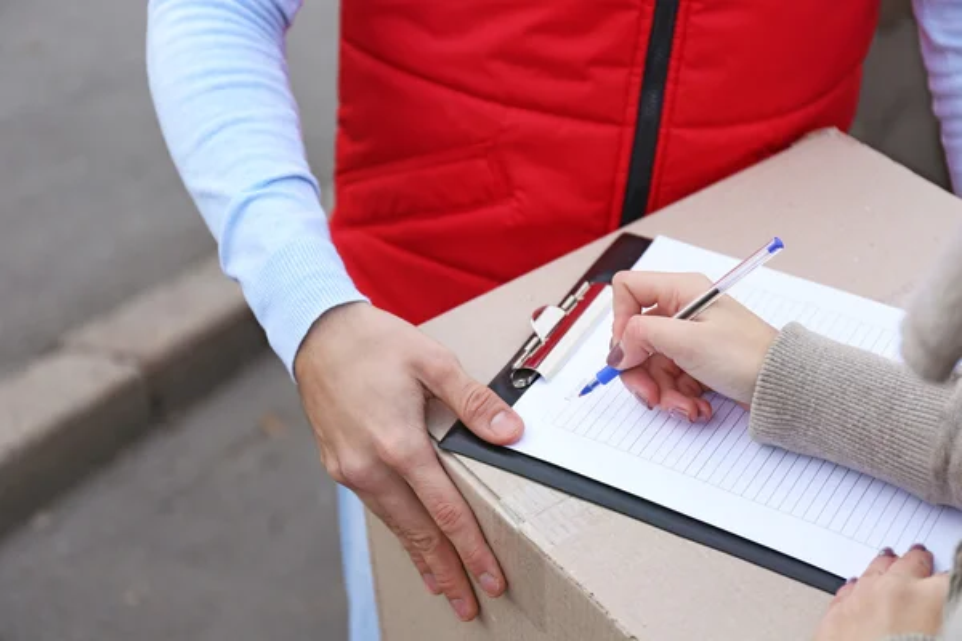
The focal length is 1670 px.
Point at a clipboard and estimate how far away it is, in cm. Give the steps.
Position in the image: (587, 487)
Endpoints: (533, 314), (824, 590)
Span in the image = √((824 - 533)² + (590 - 314)²) = 401 px
True span ≈ 22.0 cm
Depth = focal length · true span / span in the image = 1670 · 22.0 / 401 = 91.6 cm
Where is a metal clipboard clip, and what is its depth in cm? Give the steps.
Position in the image: (560, 332)
Endpoints: (512, 385), (605, 282)
Span in the image = √((605 - 512)² + (385 - 282)²) = 139 px
True span ≈ 7.9 cm
Depth = focal length · true span / span in the image = 1670 · 7.9 / 139 = 94.9 cm
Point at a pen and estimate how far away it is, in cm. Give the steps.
Position in the image: (703, 302)
Endpoints: (578, 395), (783, 242)
Span in the image = √((783 - 578)² + (395 - 242)²) = 256 px
True span ≈ 13.7 cm
Depth = focal length · true span / span in the image = 1670 · 13.7 / 256 = 89.4 cm
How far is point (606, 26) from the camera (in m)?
1.01
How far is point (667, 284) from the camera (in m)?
0.92
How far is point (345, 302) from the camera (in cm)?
94.2
